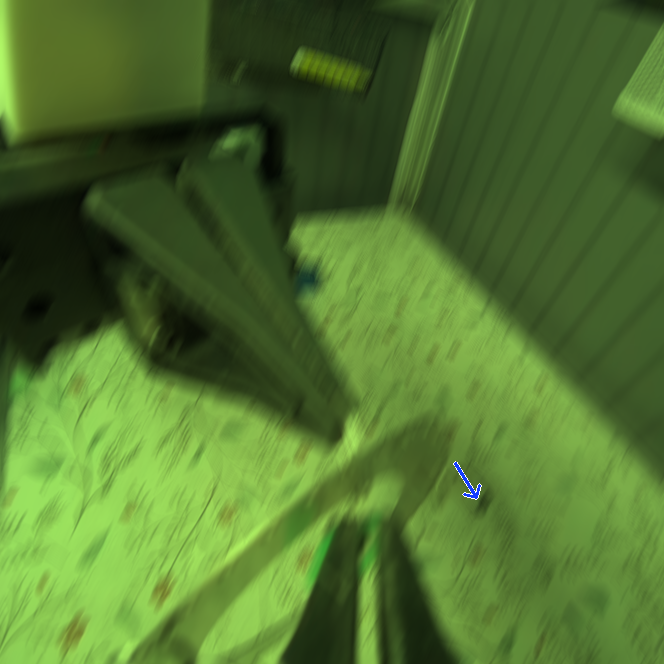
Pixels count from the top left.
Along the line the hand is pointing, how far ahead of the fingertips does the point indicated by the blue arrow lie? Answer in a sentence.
In the pointing direction, the distance still to close between the jaws and the point indicated by the blue arrow is 24.5 centimeters.

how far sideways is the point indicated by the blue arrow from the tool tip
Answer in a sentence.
The lateral offset of the point indicated by the blue arrow from the gripper fingertips is 12.9 centimeters right.

